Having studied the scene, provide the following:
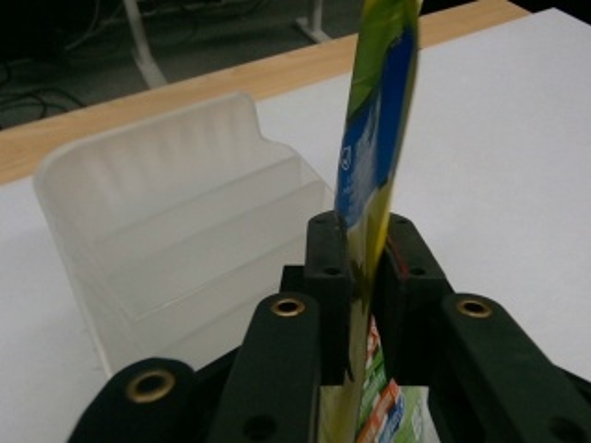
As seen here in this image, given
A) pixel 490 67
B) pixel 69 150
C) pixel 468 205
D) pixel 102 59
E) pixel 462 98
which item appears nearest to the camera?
pixel 69 150

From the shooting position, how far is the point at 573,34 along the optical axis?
0.497m

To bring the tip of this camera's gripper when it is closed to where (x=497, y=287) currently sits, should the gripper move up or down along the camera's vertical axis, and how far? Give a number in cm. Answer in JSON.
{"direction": "down", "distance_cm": 3.7}

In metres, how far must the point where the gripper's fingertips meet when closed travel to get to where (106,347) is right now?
0.105

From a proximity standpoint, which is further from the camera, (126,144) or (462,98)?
(462,98)

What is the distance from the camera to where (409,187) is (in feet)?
1.062

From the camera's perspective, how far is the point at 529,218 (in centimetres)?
30.5

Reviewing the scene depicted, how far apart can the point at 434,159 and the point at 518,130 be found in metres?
0.102

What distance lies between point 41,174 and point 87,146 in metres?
0.027

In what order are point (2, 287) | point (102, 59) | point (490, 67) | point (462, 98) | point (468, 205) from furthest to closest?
1. point (102, 59)
2. point (490, 67)
3. point (462, 98)
4. point (468, 205)
5. point (2, 287)

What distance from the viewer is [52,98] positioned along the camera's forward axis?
1.462 m

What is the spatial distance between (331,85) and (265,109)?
0.079 m

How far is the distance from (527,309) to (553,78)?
1.020ft

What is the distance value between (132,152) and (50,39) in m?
1.720

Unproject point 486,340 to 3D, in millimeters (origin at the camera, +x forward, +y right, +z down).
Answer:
(62, 30, 19)

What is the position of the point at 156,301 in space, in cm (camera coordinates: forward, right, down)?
(20.3, -6.9, 4.0)

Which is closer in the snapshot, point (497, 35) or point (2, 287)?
point (2, 287)

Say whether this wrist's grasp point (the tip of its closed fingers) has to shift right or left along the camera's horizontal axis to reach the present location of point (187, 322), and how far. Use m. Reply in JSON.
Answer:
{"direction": "left", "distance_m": 0.067}

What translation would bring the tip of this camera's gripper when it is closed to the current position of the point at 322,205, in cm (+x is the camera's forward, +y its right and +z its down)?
(12.8, 0.0, -1.7)

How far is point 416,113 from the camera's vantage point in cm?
38.6

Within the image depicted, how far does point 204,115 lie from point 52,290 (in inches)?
5.86

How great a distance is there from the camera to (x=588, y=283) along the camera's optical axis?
0.269 meters

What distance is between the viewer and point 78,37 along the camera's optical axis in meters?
1.650

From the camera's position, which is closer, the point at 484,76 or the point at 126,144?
the point at 126,144

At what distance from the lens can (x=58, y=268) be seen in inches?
10.76

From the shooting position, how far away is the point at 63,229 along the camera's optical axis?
0.621 ft

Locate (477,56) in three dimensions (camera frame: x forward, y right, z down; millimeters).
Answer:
(456, 214, -194)
